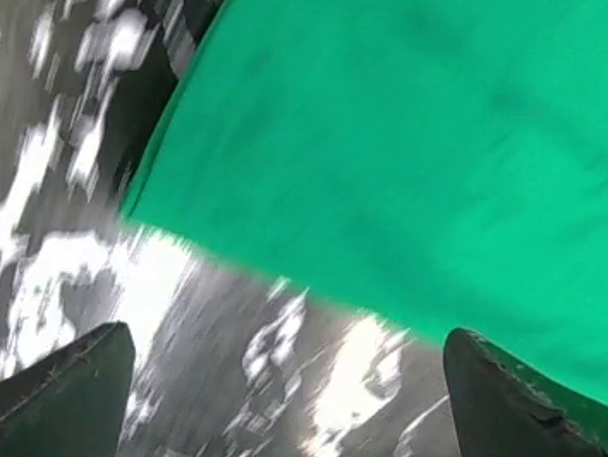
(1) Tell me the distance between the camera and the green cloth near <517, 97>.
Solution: 10.8 inches
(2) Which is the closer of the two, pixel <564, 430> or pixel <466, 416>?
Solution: pixel <564, 430>
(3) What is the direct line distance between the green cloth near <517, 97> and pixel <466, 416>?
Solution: 6.9 inches
